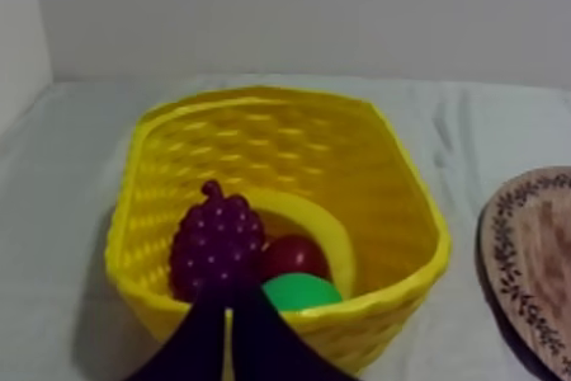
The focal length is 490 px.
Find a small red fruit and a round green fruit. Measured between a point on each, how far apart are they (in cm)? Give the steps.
Small red fruit: at (297, 257), depth ≈ 32.8 cm
Round green fruit: at (303, 292), depth ≈ 28.1 cm
Offset across the image ≈ 1.5 cm
Depth offset = 32.8 − 28.1 = 4.7 cm
Distance = √(offset across the image² + depth offset²) = √(1.5² + 4.7²) = 4.9 cm
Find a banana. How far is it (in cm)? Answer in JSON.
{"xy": [330, 226], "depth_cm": 38.0}
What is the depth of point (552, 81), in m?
0.620
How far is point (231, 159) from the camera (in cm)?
42.5
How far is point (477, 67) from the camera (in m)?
0.638
